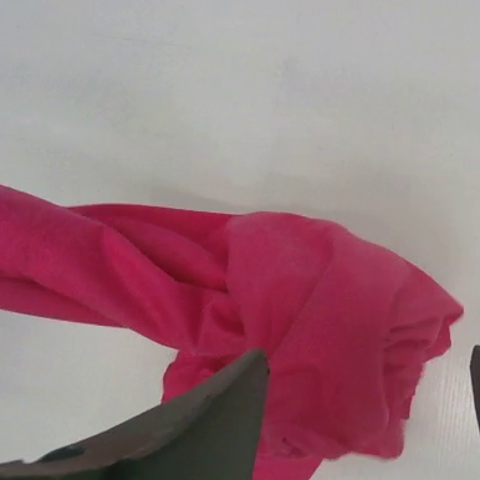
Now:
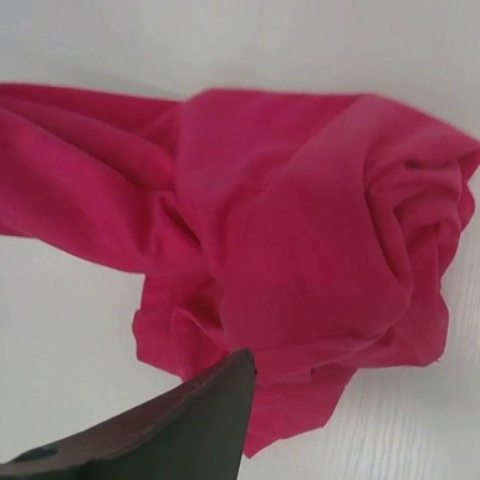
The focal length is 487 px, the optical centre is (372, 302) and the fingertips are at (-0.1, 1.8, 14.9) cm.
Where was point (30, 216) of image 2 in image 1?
[117, 310]
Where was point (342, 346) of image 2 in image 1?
[331, 432]
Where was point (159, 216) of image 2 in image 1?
[208, 312]
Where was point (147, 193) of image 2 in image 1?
[203, 292]
